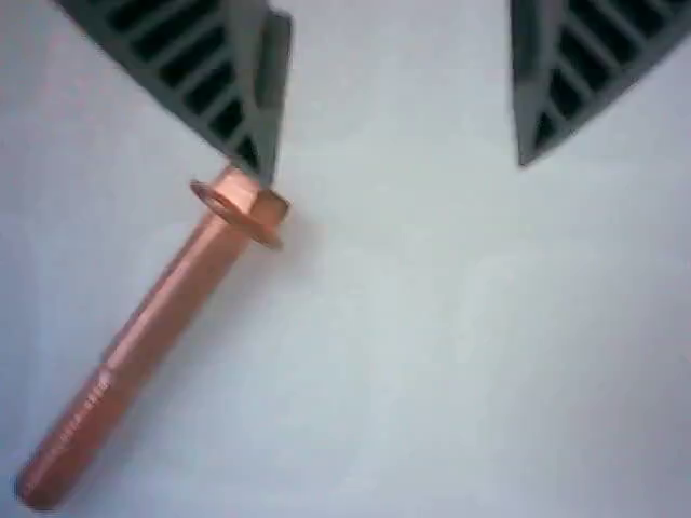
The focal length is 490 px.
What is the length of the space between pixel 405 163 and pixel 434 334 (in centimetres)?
7.9

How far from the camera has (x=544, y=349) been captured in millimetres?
222

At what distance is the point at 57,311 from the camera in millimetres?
224

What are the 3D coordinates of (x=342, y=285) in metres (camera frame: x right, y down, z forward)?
(-0.001, 0.012, 0.223)

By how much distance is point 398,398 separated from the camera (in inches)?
8.87

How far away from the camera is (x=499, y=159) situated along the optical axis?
218 mm

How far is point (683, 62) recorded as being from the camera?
0.21 metres

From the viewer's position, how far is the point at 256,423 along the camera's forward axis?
22.7 centimetres

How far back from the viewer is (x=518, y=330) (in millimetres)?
222

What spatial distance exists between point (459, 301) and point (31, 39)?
22.3cm

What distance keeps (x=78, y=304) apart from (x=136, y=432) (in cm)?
6.5

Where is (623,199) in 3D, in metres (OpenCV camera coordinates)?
(0.124, -0.027, 0.218)

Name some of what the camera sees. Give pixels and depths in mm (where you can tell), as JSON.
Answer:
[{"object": "bolt", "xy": [146, 335]}, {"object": "white sheet", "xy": [454, 356], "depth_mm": 223}]

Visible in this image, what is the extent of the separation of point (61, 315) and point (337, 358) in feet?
0.42

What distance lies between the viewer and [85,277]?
22.3 centimetres
